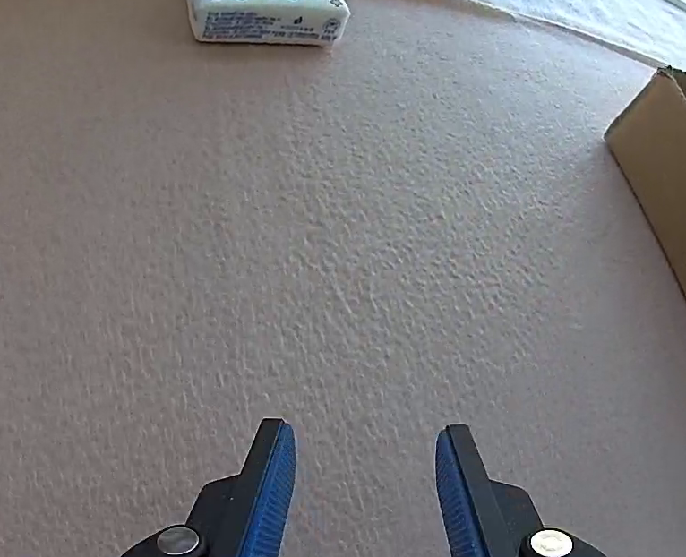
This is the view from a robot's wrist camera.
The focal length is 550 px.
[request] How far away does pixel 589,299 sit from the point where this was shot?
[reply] 23.2 centimetres
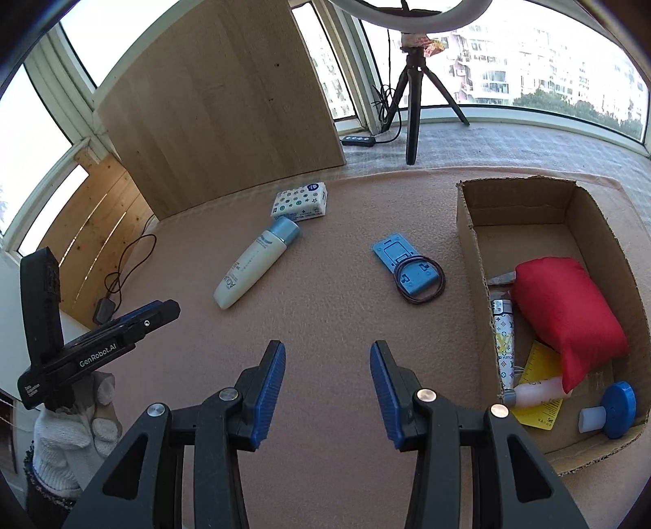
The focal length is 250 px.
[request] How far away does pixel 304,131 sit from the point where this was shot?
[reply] 35.4 centimetres
